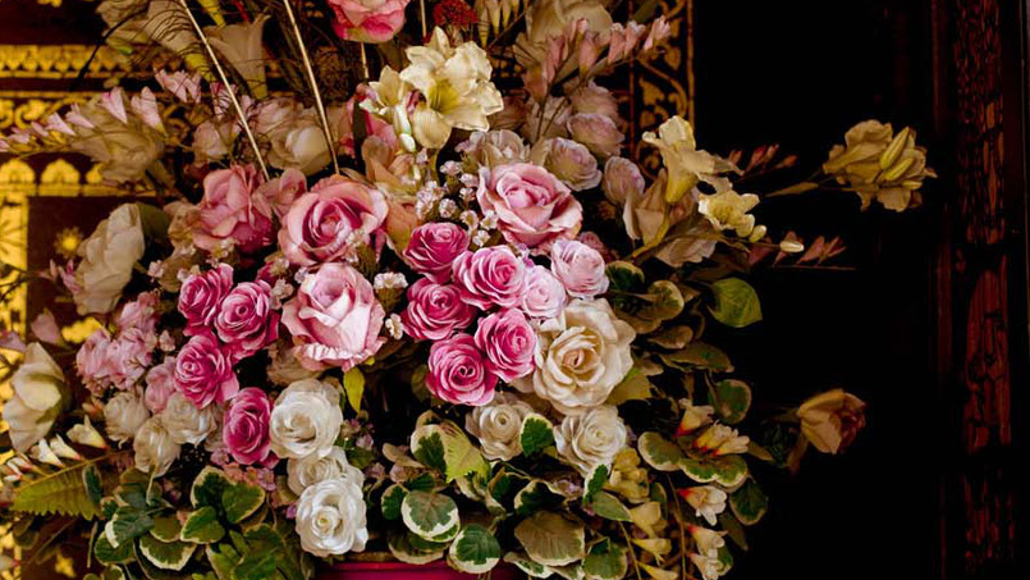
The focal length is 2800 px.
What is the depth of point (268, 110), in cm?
234.1
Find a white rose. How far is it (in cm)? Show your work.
Pixel: (109, 261)
Edge pixels: (85, 315), (134, 202)
Span in pixels = sqrt((134 - 85)^2 + (315 - 202)^2) = 123 px
Actual span ≈ 10.3 cm
Depth = focal length * actual span / span in pixels = 2800 * 10.3 / 123 = 234.5 cm
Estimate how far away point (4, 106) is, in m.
3.280
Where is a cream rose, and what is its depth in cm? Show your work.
Pixel: (581, 356)
Edge pixels: (550, 403), (613, 311)
Span in pixels = sqrt((613 - 550)^2 + (403 - 311)^2) = 112 px
Actual span ≈ 8.5 cm
Depth = focal length * actual span / span in pixels = 2800 * 8.5 / 112 = 212.5 cm
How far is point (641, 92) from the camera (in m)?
3.248
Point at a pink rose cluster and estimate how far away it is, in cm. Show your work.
Pixel: (490, 304)
Edge pixels: (426, 373), (580, 240)
Span in pixels = sqrt((580 - 426)^2 + (373 - 240)^2) = 203 px
Actual span ≈ 15.8 cm
Depth = focal length * actual span / span in pixels = 2800 * 15.8 / 203 = 217.9 cm
